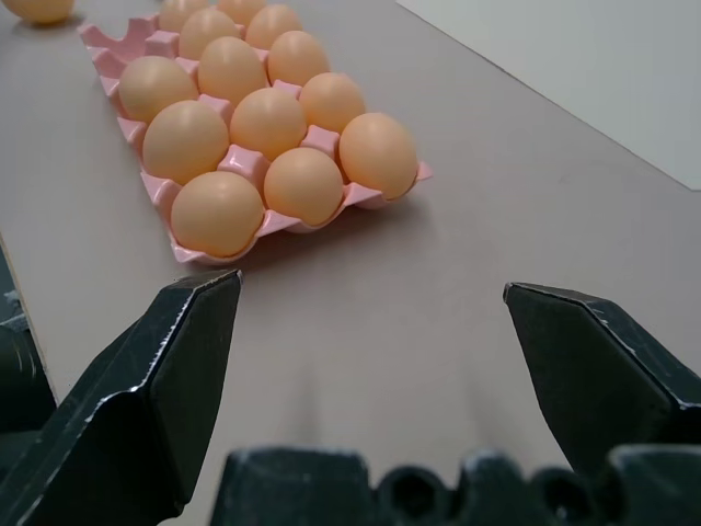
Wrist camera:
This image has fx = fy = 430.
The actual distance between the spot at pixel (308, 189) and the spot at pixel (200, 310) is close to 131 mm.
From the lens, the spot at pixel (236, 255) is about 195 mm away.
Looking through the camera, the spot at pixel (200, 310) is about 73 mm away.
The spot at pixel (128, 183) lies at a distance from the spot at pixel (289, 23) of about 156 mm.
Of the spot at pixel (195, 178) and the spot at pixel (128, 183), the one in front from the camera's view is the spot at pixel (195, 178).
